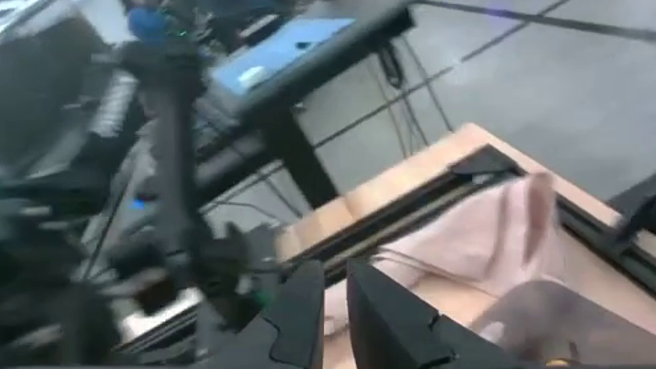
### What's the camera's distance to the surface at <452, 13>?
3.620 meters

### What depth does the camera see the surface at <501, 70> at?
2.555 meters

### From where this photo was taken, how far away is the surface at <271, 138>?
0.857 meters

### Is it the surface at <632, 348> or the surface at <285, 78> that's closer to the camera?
The surface at <632, 348>

